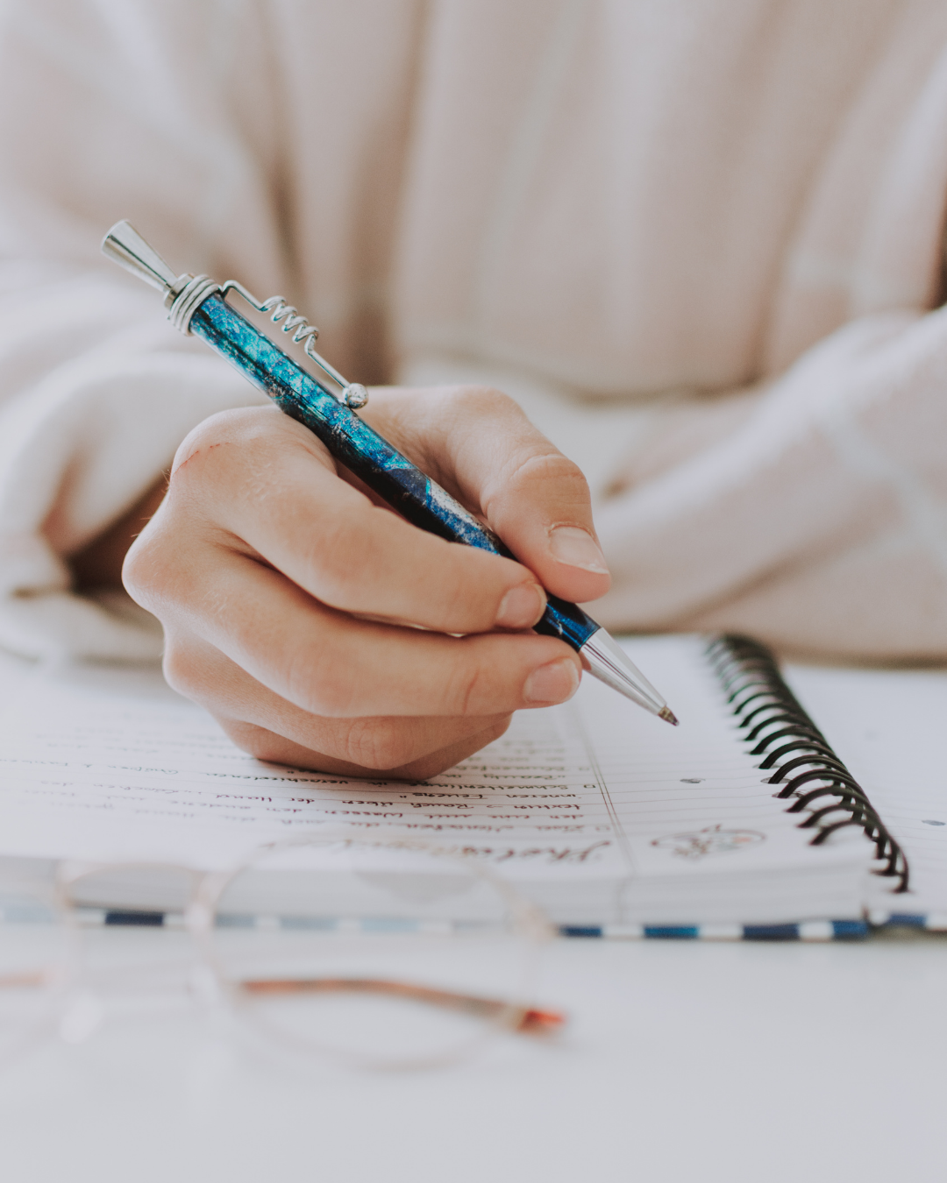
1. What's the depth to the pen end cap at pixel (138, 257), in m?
0.237
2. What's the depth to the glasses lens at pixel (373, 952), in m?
0.200
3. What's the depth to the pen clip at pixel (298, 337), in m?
0.247
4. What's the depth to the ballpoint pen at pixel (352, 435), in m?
0.236
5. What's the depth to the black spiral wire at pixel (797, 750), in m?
0.253
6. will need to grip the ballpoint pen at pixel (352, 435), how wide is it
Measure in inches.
0.5
